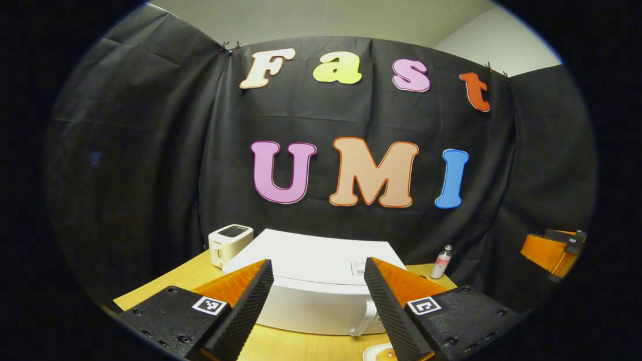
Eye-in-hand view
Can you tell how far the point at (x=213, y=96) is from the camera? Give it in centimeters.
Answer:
85.4
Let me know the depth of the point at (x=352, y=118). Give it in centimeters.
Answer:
73.0
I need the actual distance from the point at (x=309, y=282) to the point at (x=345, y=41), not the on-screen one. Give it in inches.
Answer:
45.9
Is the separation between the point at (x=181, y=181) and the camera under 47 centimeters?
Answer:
Nope.
